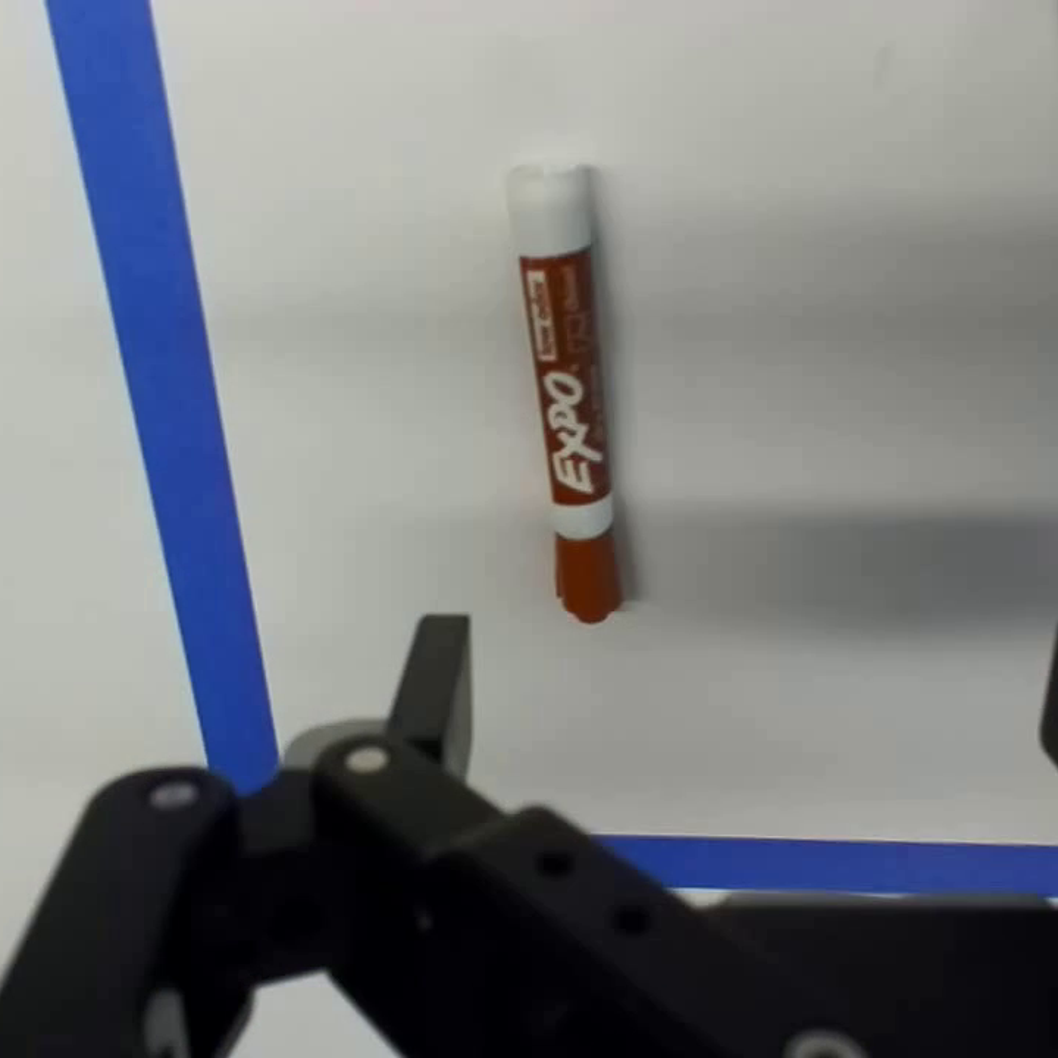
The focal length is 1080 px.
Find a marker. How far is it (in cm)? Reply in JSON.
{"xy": [547, 193], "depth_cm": 25.0}
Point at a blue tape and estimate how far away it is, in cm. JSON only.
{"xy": [109, 75], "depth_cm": 24.9}
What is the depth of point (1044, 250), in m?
0.258
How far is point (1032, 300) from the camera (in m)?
0.264
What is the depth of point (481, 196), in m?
0.258
